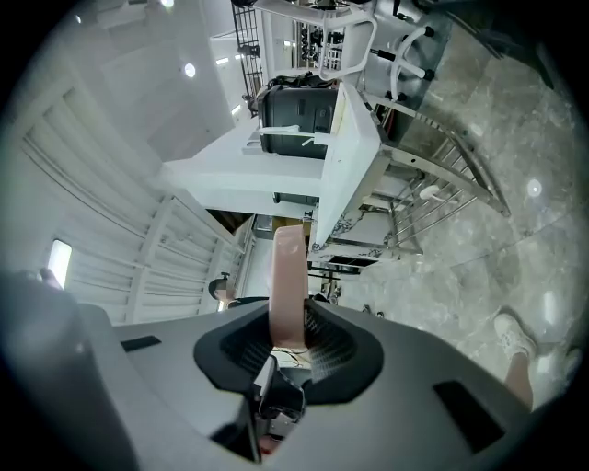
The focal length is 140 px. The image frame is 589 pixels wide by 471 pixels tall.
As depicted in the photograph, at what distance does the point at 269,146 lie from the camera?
1.102 meters

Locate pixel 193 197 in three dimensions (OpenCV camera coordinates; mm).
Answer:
(-1678, -623, 1968)

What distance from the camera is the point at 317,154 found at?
109.2 cm

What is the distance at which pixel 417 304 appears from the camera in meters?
0.773

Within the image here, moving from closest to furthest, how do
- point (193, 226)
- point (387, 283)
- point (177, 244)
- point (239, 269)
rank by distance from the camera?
point (387, 283)
point (177, 244)
point (193, 226)
point (239, 269)

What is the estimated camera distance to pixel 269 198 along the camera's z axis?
188.1 cm

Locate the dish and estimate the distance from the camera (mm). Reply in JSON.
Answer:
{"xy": [288, 271], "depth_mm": 102}

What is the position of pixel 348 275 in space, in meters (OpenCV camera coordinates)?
(0.932, 0.712, 2.277)

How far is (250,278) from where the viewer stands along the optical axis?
4311mm

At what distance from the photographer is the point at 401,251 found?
2.740ft

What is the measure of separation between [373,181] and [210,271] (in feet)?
11.527

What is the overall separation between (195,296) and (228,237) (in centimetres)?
157.7

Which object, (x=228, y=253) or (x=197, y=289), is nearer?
(x=197, y=289)

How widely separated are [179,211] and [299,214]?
1.969m

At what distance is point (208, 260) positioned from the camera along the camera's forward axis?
293.2cm

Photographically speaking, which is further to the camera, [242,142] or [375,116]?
[242,142]

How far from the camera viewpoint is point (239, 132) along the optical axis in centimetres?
299.1

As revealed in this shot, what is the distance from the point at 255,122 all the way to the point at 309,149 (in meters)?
3.411
